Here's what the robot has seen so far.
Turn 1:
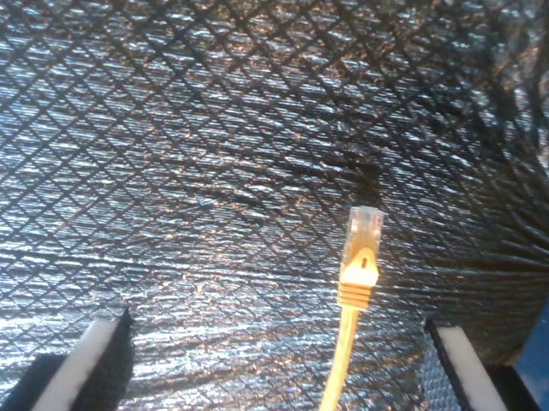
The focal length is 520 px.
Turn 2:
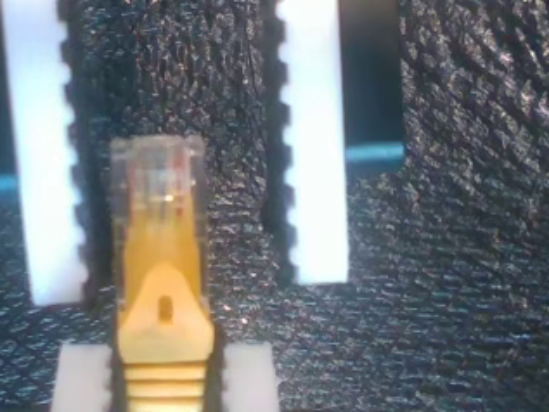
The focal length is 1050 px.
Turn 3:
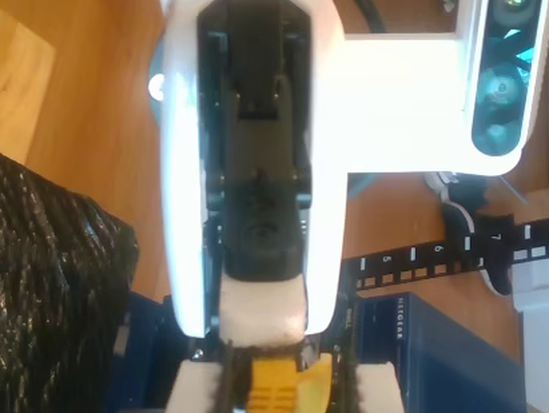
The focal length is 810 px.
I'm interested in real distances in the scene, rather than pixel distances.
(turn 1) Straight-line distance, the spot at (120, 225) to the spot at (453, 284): 13 cm.
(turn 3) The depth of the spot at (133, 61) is 214 cm.
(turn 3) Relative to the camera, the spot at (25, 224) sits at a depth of 60 cm.
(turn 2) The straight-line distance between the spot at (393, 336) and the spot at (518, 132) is 11 cm.
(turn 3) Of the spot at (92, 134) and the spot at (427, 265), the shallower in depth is the spot at (427, 265).
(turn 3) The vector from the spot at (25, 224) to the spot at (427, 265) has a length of 30 cm.
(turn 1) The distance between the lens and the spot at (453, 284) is 21 cm.
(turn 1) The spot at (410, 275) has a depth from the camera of 21 cm.
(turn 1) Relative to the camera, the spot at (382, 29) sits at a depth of 17 cm.
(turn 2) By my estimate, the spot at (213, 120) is 45 cm from the camera.
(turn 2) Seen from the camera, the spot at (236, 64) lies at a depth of 46 cm.
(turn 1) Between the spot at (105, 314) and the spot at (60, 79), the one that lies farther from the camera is the spot at (105, 314).
